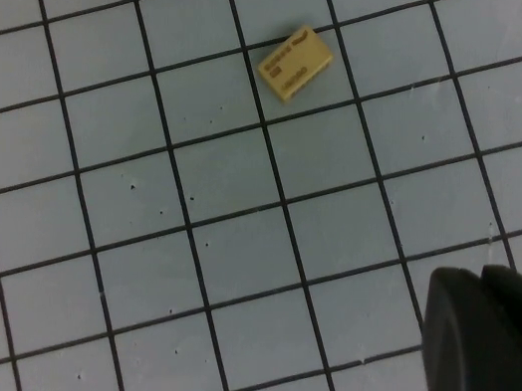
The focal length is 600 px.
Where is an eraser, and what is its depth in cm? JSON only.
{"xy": [304, 55], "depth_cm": 31.2}
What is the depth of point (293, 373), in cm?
30.1
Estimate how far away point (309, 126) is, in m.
0.318
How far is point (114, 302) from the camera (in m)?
0.310
